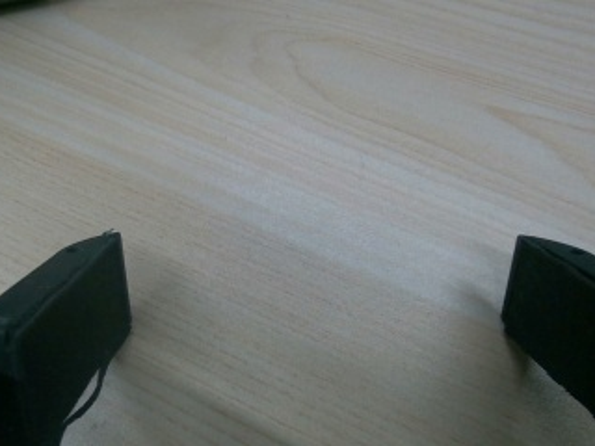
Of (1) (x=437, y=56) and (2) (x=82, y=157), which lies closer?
(2) (x=82, y=157)

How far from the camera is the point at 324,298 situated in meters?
0.101

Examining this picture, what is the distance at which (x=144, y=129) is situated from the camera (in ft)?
0.406

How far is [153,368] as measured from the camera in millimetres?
91

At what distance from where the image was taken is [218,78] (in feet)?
0.441

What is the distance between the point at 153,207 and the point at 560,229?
11.1 centimetres

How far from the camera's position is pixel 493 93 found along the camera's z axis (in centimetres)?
13.5

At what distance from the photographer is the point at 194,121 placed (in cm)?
12.6

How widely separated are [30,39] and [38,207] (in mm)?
74

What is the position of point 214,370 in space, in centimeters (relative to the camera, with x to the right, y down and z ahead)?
(-1.9, 3.4, 9.2)

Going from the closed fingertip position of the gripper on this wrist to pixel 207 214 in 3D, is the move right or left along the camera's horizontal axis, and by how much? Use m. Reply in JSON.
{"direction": "left", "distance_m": 0.028}

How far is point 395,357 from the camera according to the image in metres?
0.095

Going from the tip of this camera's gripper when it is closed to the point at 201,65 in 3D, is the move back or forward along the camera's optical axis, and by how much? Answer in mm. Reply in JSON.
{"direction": "forward", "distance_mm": 25}

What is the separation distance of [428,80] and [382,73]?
16 mm

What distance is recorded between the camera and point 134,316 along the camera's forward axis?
97mm

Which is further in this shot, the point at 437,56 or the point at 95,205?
the point at 437,56

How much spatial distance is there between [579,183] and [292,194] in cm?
8.3

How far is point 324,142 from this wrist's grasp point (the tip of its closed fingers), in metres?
0.033

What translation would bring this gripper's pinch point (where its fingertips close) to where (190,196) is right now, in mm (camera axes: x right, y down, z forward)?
(-34, -14, 0)

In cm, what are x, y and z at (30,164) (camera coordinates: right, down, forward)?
(-8.0, -1.7, 11.6)

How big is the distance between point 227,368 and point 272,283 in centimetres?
2.3

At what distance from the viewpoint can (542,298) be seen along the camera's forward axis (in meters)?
0.078

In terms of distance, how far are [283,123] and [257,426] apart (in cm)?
8.5

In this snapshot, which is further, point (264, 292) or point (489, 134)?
point (489, 134)

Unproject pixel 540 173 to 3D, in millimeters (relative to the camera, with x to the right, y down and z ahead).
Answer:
(71, -14, 121)

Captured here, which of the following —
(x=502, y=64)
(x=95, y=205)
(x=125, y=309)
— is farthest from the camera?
(x=502, y=64)

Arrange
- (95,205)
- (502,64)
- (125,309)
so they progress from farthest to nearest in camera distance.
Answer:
1. (502,64)
2. (95,205)
3. (125,309)
